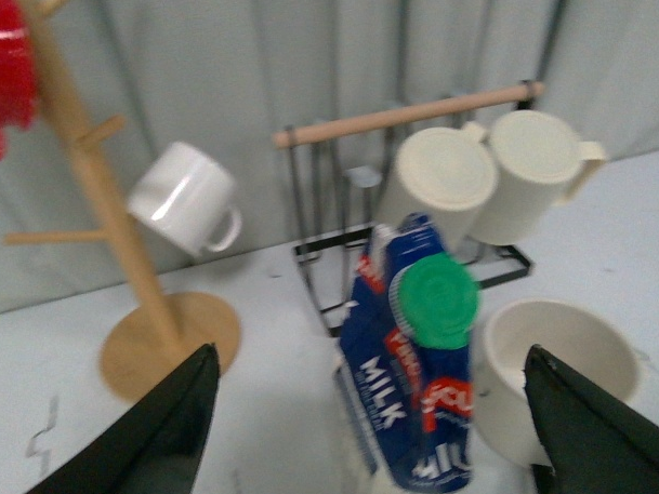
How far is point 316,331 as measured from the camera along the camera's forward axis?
403 mm

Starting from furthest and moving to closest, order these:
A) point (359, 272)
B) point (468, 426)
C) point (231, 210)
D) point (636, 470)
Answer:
1. point (231, 210)
2. point (359, 272)
3. point (468, 426)
4. point (636, 470)

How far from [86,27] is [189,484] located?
1.027 ft

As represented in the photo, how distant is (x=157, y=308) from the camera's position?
0.35 metres

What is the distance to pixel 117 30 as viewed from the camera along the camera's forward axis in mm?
297

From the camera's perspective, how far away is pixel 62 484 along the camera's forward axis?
0.193 ft

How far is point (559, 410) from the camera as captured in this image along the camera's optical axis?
8.6cm

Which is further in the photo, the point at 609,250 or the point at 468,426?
the point at 609,250

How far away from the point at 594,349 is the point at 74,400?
40.8 centimetres

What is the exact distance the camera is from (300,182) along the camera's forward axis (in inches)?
16.69

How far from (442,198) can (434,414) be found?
0.18m

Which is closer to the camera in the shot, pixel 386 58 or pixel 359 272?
pixel 359 272

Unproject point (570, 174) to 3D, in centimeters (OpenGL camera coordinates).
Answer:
(18.2, 5.5, -32.8)

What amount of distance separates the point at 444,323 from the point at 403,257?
0.03 meters

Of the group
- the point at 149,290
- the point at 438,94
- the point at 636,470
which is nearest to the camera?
the point at 636,470

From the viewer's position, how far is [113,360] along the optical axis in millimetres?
368

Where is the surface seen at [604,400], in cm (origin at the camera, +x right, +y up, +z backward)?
(5.1, -2.9, -8.0)

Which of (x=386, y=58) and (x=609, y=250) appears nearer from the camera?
(x=386, y=58)

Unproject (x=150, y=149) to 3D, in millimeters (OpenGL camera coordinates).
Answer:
(-150, 82, -362)

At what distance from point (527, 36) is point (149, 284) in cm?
40.5

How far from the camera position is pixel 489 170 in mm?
317

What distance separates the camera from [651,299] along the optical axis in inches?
16.32

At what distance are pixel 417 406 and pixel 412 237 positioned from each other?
0.233ft
